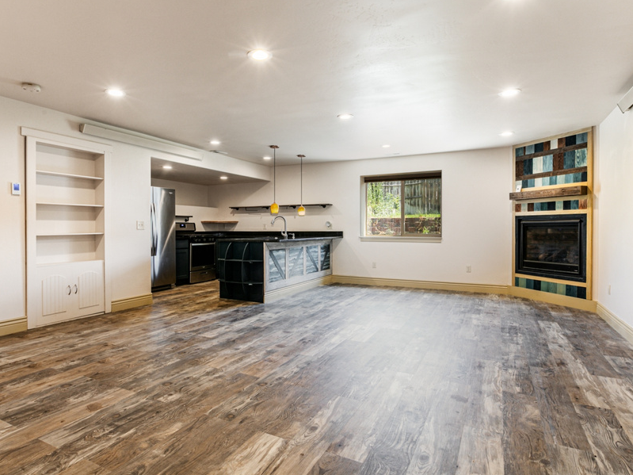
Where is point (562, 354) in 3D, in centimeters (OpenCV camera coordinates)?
(208, 100, 327)

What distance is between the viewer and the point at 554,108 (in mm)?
4296

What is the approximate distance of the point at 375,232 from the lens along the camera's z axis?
7.48 m

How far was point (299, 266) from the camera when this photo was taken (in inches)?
251

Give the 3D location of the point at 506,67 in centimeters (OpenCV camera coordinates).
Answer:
(157, -140, 319)

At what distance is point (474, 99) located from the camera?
396 cm

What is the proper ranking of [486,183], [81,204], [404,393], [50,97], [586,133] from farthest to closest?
[486,183]
[586,133]
[81,204]
[50,97]
[404,393]

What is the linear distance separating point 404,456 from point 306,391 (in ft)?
2.74

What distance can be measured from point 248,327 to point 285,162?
4349mm

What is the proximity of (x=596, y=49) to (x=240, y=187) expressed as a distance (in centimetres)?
681

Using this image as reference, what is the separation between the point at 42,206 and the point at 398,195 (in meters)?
5.74

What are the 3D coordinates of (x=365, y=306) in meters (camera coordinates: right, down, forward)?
(0.67, 0.96, 5.19)

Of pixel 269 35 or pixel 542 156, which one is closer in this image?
pixel 269 35

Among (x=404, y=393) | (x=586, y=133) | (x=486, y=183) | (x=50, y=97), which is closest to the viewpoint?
(x=404, y=393)

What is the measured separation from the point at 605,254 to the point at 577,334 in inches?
49.7

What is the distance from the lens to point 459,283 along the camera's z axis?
262 inches

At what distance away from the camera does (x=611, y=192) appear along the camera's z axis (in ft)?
14.5

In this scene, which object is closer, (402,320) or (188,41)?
(188,41)

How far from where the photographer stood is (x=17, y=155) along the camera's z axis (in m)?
3.69

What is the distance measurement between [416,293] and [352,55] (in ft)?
14.2

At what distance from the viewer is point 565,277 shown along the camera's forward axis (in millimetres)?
5407

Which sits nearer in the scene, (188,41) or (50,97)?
(188,41)

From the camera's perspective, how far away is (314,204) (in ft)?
25.3
